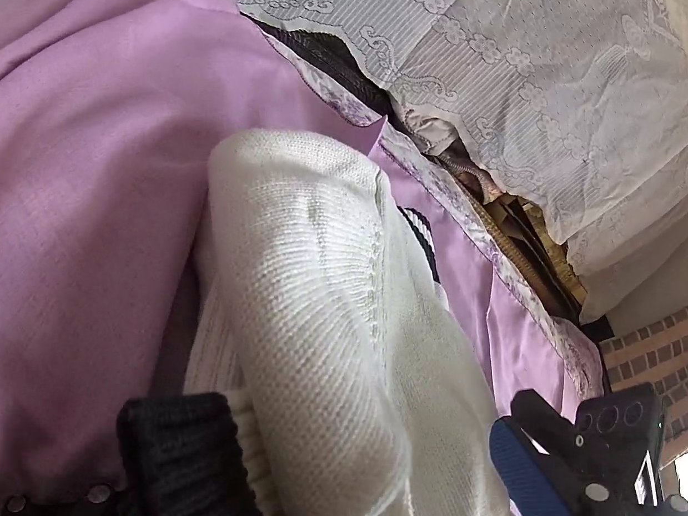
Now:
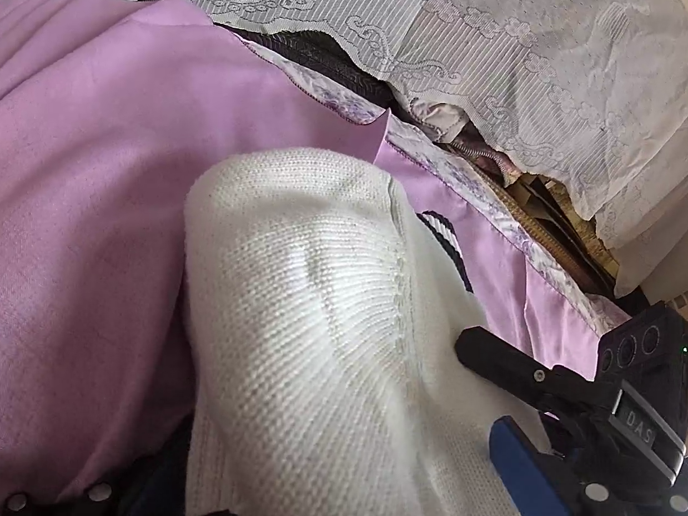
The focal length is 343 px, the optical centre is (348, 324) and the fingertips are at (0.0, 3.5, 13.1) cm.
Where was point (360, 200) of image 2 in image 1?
[351, 182]
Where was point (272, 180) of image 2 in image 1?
[283, 152]
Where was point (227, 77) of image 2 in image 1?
[248, 64]
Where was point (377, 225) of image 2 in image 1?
[362, 201]
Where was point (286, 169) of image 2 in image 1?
[295, 146]
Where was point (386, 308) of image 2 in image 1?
[363, 264]
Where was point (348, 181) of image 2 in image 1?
[344, 165]
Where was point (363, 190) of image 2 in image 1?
[354, 175]
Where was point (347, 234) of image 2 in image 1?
[340, 199]
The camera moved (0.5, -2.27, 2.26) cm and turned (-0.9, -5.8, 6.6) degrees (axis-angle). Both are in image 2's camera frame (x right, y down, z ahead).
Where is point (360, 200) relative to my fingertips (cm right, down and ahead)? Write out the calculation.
In image 1: (351, 182)
Lens distortion: too large to triangulate
Depth by eye ≈ 13.6 cm
Right of the camera ≈ 0.5 cm
Down from the camera ≈ -5.2 cm
Offset = (right, down, depth) - fingertips = (0.5, -5.2, 13.6) - (0.0, 3.5, 13.1) = (0.5, -8.7, 0.5) cm
Would the fingertips close on that exact spot? no
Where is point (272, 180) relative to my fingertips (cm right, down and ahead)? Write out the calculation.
In image 1: (283, 152)
Lens distortion: too large to triangulate
Depth by eye ≈ 11.3 cm
Right of the camera ≈ -2.7 cm
Down from the camera ≈ -5.2 cm
Offset = (right, down, depth) - fingertips = (-2.7, -5.2, 11.3) - (0.0, 3.5, 13.1) = (-2.7, -8.7, -1.8) cm
Would the fingertips close on that exact spot? no
